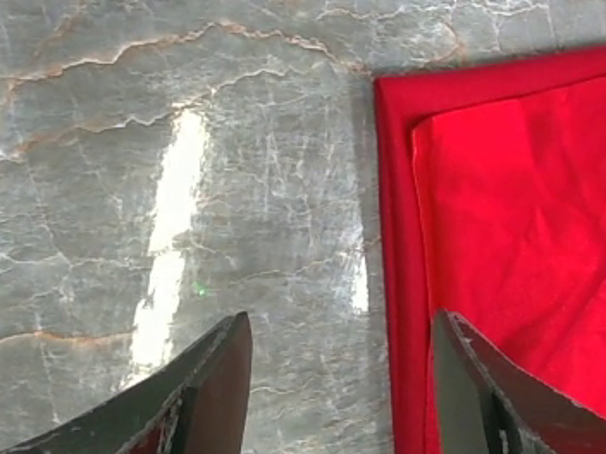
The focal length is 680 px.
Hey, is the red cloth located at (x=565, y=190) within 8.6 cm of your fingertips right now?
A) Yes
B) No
B

